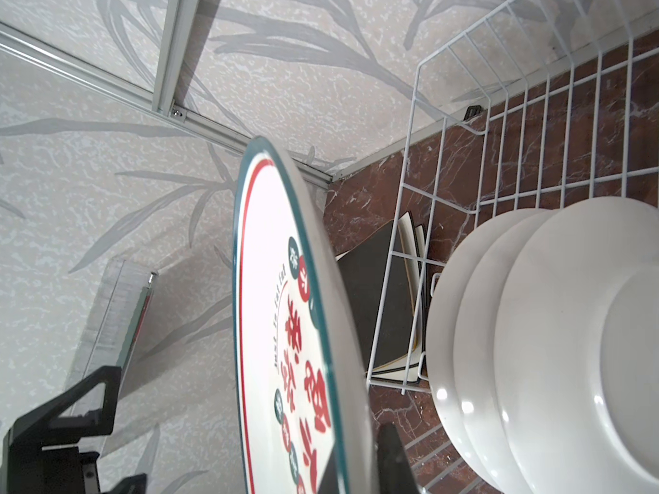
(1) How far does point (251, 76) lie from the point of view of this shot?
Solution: 58.8 cm
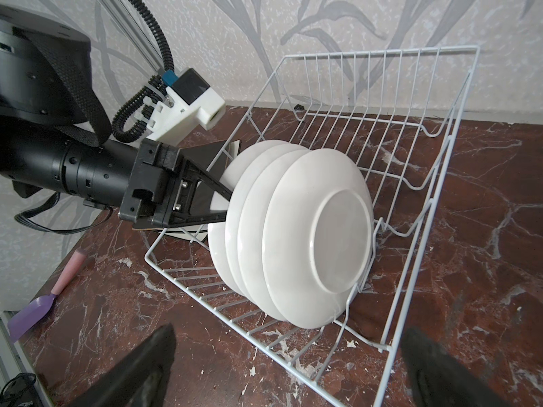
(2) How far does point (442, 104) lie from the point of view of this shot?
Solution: 42.3 cm
